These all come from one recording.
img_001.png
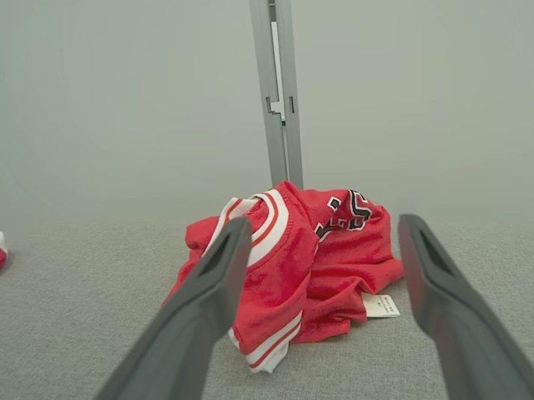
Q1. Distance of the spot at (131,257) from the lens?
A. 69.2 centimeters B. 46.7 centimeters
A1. B.

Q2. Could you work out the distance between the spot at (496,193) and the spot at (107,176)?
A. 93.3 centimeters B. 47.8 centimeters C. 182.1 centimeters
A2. A.

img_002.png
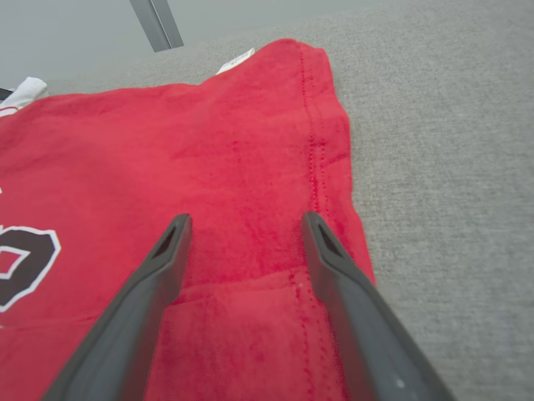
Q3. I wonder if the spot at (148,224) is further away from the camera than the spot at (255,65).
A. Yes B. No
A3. B.

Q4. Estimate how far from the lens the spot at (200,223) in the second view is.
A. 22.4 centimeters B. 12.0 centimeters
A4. B.

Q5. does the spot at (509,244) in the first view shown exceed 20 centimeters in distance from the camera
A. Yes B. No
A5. A.

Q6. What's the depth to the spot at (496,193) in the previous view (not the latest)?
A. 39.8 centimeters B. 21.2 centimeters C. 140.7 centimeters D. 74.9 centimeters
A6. D.

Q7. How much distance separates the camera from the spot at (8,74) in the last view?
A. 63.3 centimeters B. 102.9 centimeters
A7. A.

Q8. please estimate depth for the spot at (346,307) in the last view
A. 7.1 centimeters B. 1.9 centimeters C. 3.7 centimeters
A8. A.

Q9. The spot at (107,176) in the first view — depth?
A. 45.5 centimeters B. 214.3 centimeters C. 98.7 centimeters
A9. C.

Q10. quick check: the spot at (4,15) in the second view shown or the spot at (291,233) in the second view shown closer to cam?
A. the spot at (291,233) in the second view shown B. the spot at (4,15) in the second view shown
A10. A.

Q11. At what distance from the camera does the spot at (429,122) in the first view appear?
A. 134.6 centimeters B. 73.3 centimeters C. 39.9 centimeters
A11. B.

